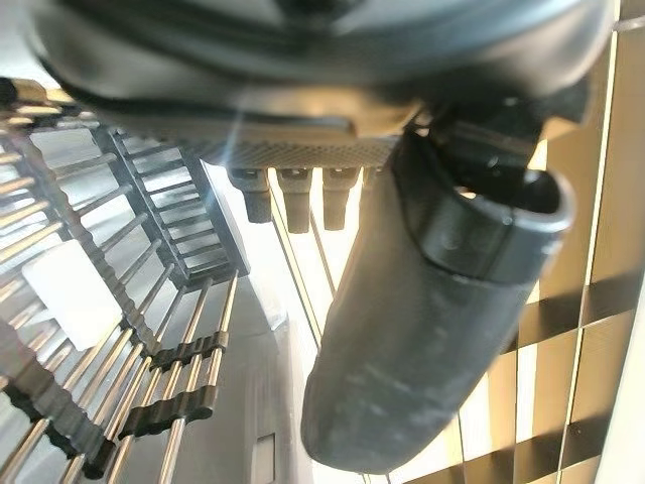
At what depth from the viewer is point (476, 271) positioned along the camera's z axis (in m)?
0.051

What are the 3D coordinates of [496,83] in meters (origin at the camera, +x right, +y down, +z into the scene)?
(0.026, -0.028, 0.048)

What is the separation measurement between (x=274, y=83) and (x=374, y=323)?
0.047 metres

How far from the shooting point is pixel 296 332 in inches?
18.00

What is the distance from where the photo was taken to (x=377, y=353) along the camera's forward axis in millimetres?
65

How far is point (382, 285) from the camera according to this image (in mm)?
60

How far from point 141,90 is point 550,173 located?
76 millimetres

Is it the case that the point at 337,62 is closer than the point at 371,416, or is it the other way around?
the point at 337,62

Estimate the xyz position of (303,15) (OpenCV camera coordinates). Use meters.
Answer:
(-0.004, -0.033, 0.042)

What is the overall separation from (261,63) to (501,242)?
46 mm

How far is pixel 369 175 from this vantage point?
108mm

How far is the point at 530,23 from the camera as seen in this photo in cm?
4.2

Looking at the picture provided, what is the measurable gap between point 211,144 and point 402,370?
6.4 centimetres

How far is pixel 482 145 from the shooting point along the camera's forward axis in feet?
0.180

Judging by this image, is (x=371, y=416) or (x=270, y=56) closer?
(x=270, y=56)

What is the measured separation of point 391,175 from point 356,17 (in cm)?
2.5

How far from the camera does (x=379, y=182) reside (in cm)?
6.1

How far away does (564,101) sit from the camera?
0.174 ft

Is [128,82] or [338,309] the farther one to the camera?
[338,309]

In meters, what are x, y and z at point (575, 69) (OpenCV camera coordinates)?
(0.039, -0.031, 0.050)

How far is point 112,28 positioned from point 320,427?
0.302 ft
